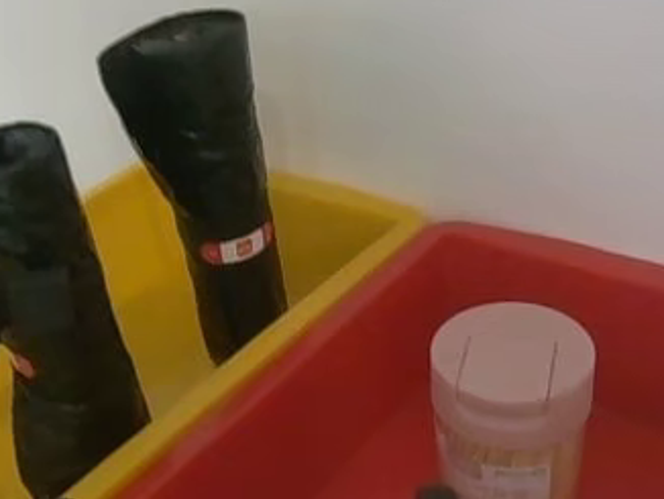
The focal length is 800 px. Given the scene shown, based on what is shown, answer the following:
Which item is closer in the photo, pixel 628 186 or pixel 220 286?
pixel 628 186

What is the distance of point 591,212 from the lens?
1.060ft

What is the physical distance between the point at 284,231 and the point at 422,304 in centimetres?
9.2

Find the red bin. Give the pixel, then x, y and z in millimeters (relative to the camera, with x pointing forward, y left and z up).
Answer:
(660,275), at (306, -116, -11)

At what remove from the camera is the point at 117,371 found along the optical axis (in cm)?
27.5

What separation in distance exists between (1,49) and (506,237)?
0.368 metres

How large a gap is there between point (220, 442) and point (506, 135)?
16.6 centimetres

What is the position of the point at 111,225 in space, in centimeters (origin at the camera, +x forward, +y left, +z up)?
(41.9, 11.8, 1.3)

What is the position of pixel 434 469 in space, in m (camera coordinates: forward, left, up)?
(0.318, -0.040, -0.087)

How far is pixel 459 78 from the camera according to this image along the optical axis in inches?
13.05

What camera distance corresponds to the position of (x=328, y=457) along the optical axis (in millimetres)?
311

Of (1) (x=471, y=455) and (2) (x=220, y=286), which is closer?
(1) (x=471, y=455)

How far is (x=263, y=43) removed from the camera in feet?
1.257

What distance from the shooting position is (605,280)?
0.310 m

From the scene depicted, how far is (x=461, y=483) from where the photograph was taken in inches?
10.43

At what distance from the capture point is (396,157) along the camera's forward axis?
1.211 ft

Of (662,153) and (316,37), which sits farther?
(316,37)

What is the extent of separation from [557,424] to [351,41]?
0.614 feet
